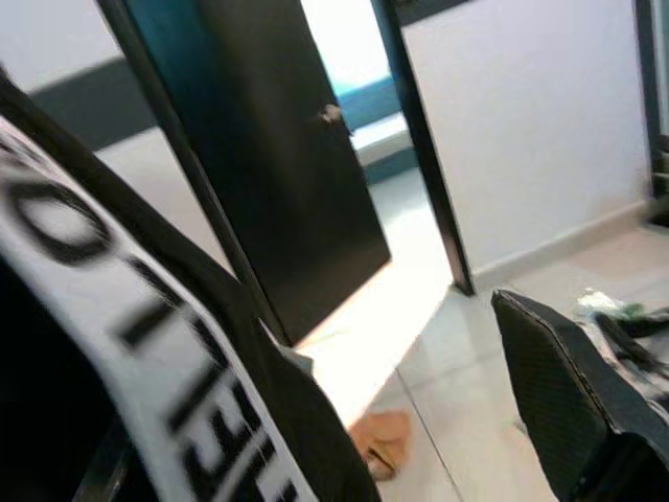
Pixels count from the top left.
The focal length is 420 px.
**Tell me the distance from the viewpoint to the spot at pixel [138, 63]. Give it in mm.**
Roughly 1017 mm

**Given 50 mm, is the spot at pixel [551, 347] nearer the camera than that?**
No

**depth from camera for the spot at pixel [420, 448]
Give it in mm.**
Roughly 1019 mm

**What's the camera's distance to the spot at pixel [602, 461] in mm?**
Roughly 69 mm

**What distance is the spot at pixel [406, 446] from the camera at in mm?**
Roughly 1016 mm

